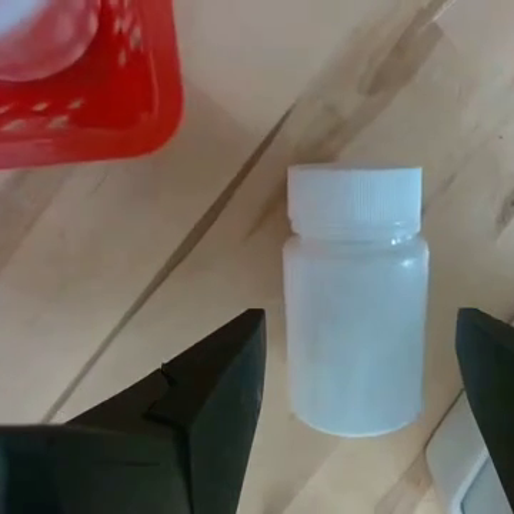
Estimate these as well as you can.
Suppose you stand behind the camera facing the same way. Which shoulder, right or left, is the white bottle seen at (357, 252) closer to?
A. left
B. right
-> B
To get the ribbed cap seen at (354, 200) out of the picture by the longest sideways route, do I slide it left or right?
A. right
B. left
-> B
Moving the white bottle seen at (357, 252) which way, left or right, would make it more off-centre in the picture?
A. right
B. left
-> A
